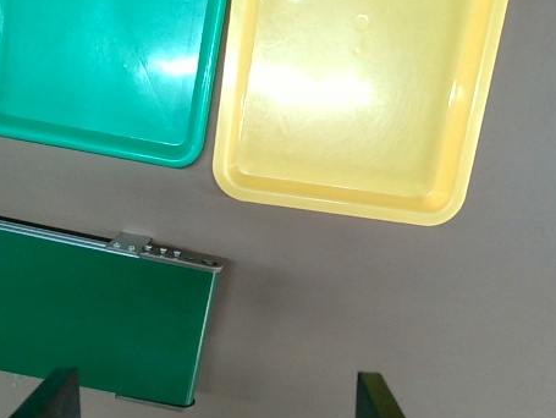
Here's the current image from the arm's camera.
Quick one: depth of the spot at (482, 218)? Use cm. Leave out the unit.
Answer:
53.3
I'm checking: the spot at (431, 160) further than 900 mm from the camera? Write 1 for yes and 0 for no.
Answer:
0
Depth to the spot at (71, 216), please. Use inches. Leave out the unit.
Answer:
20.3
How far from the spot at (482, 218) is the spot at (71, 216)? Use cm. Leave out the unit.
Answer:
45.6
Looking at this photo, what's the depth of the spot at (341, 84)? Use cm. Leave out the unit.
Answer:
50.0
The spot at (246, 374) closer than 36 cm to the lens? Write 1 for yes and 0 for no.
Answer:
0
